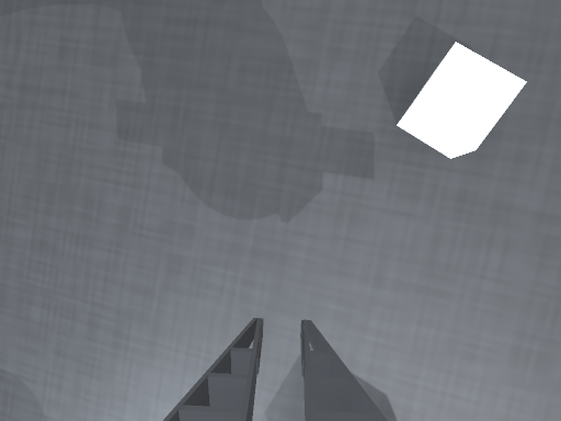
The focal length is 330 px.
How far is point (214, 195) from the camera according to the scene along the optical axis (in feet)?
0.648

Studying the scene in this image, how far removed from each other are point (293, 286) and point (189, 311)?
69 millimetres

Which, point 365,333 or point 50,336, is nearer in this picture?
point 365,333

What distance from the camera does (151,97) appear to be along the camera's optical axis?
0.202 metres

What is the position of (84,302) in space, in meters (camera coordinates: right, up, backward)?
(-0.131, -0.061, -0.218)

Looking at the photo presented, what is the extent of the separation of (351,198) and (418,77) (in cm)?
7.3

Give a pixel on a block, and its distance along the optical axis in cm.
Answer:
(460, 102), 14.0 cm

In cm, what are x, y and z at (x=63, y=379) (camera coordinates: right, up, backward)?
(-15.0, -11.6, -22.4)

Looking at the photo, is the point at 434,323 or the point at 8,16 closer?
the point at 434,323

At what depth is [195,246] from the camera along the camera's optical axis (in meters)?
0.201

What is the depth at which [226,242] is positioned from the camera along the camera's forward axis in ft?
0.648

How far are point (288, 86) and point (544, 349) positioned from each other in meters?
0.194

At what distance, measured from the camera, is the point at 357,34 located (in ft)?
0.583

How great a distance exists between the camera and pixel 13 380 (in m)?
0.232

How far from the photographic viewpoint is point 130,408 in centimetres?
21.5

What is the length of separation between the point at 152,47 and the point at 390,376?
0.239 meters

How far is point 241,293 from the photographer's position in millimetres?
197
